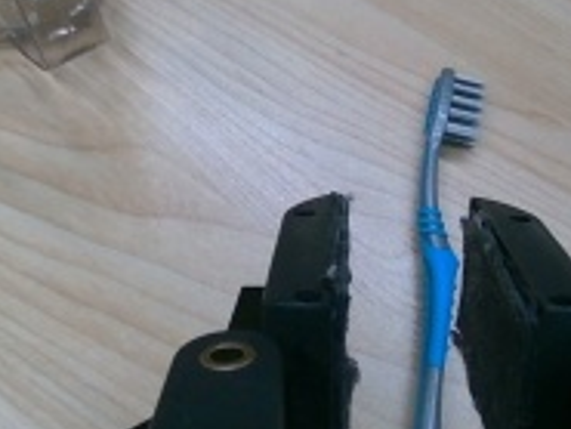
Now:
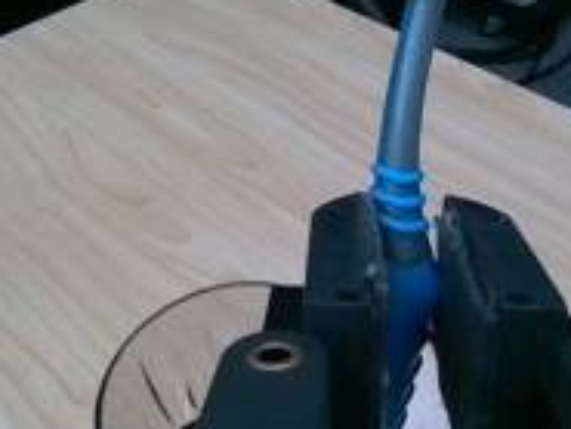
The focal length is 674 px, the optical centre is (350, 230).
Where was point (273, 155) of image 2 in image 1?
out of view
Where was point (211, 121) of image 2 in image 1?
out of view
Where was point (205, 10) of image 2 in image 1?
out of view
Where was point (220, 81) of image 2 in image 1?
out of view
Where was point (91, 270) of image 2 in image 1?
out of view
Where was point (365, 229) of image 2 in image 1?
on the gripper
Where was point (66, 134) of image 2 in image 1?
out of view
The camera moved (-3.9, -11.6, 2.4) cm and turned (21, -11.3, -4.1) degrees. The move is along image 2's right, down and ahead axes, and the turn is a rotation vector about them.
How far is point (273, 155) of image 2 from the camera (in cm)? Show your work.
Same point in image 1: out of view, so can't triangulate
Depth ≈ 41.3 cm
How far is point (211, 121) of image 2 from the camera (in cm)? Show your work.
Same point in image 1: out of view, so can't triangulate
Depth ≈ 44.1 cm
